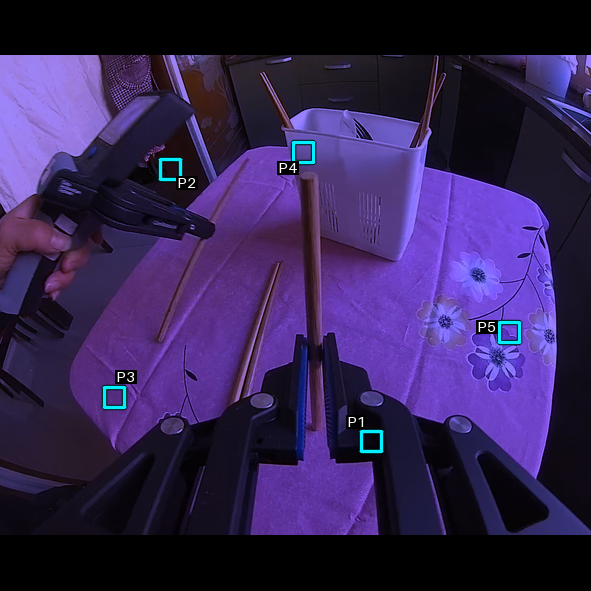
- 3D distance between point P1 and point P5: 28.8 cm
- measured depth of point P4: 26.6 cm
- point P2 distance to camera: 137.4 cm
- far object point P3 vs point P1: point P3
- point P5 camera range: 25.4 cm
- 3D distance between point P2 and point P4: 142.3 cm
